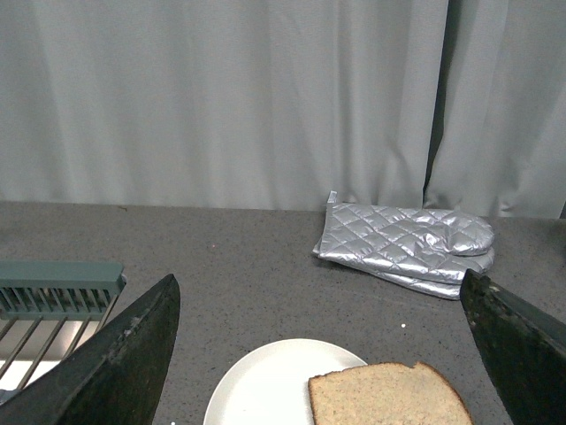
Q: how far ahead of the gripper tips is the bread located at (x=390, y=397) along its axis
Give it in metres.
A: 0.119
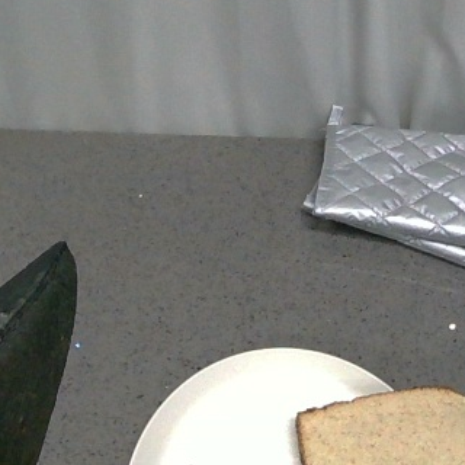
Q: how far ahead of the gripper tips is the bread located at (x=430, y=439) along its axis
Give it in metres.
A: 0.121
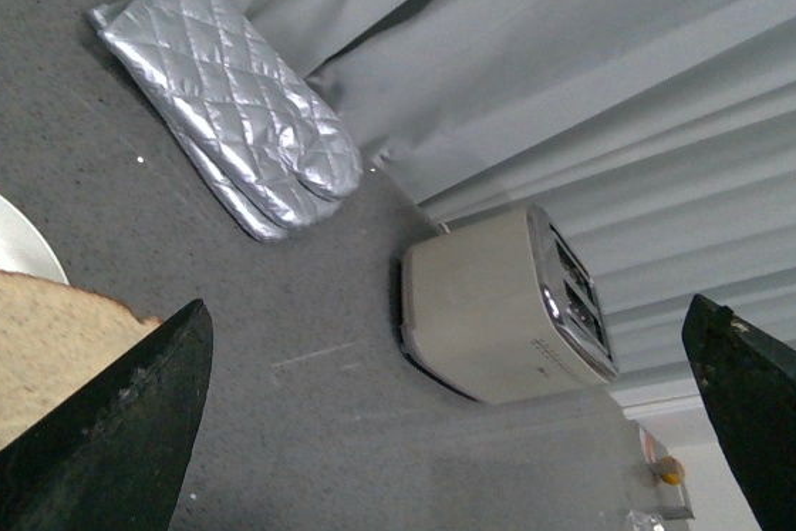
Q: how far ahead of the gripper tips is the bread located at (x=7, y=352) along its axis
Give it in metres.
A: 0.114
